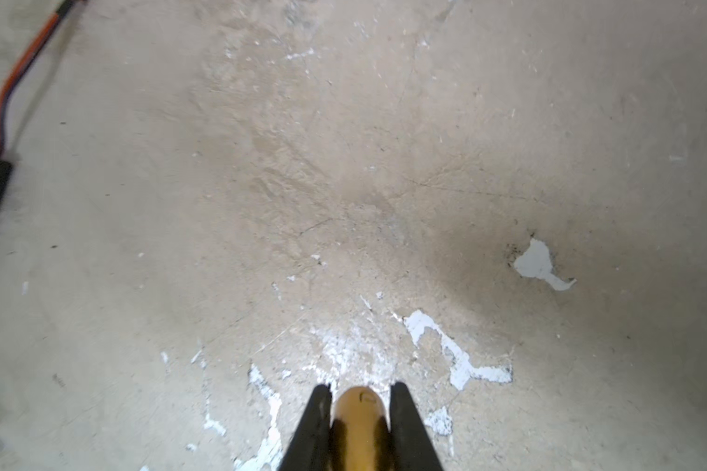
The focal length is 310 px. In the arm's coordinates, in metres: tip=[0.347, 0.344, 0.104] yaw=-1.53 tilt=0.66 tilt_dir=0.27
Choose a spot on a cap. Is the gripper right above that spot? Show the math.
Cap: pixel (360, 427)
Where the gripper would land: (357, 402)
Offset right in the image ≈ 0.003 m
Offset up in the image ≈ 0.001 m
Image right, in the arm's axes = (cos(yaw), sin(yaw)) = (cos(-1.53), sin(-1.53)) = (0.041, -0.999)
Image up, in the arm's axes = (-sin(yaw), cos(yaw)) = (0.999, 0.041)
Move = offset right × image right + offset up × image up = 0.003 × (0.041, -0.999) + 0.001 × (0.999, 0.041) = (0.001, -0.003) m
New position = tip + move = (0.347, 0.344) + (0.001, -0.003) = (0.348, 0.341) m
Distance to move = √(0.001² + (-0.003)²) = 0.003 m
Lined up (within 0.02 m)? 0.003 < 0.02, so yes
